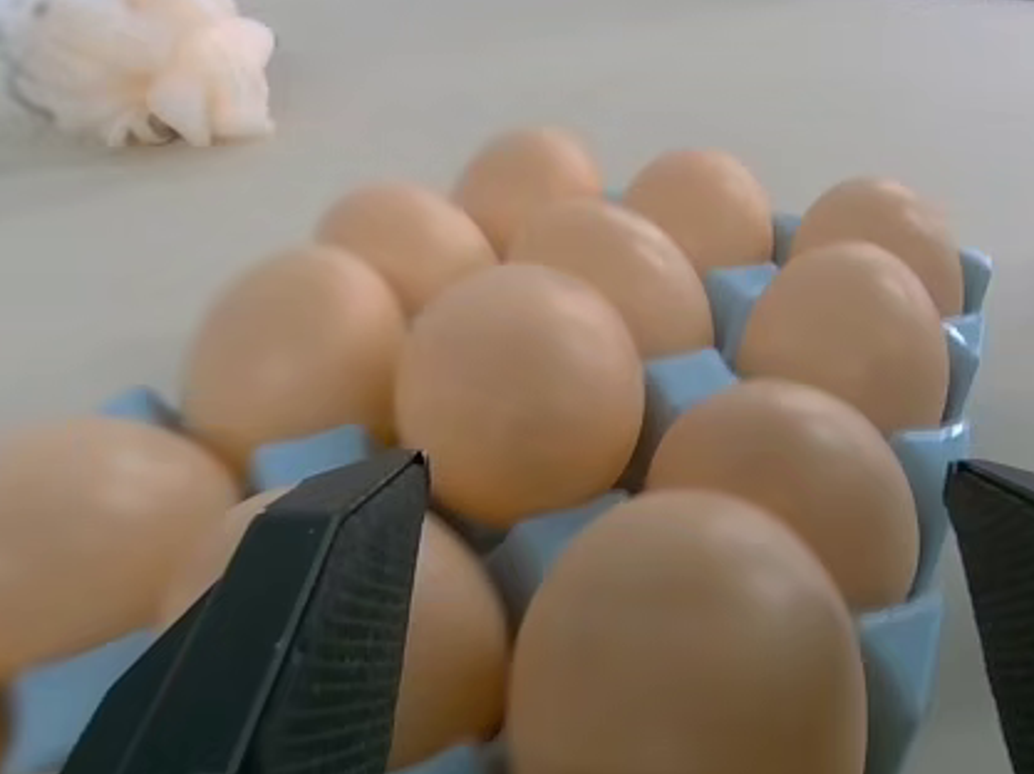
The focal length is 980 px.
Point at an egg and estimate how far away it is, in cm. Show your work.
Position in the image: (683, 710)
Edge pixels: (507, 726), (866, 726)
Size in the image = 866 - 507 = 359 px
Actual size: about 3.8 cm
Distance = focal length * actual size / size in the image = 980 * 3.8 / 359 = 10.4 cm
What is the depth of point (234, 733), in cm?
5.9
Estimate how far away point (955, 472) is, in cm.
11.2
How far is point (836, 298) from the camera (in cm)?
18.6
